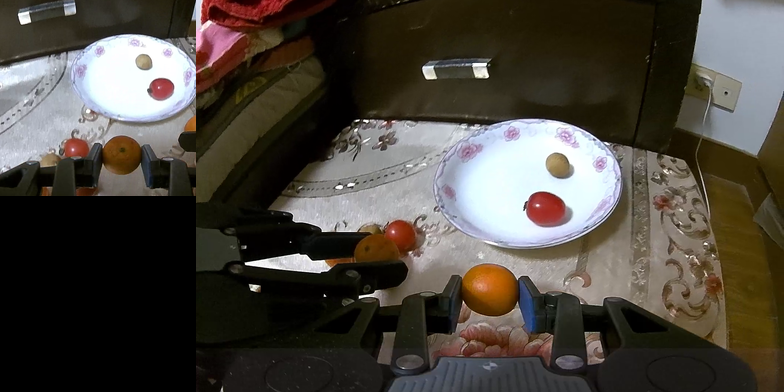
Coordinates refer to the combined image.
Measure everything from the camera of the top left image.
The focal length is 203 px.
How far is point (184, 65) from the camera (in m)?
0.30
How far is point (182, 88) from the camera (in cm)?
27.8
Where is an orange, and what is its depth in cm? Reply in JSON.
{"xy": [121, 155], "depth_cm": 13.5}
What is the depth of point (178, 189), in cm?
7.2
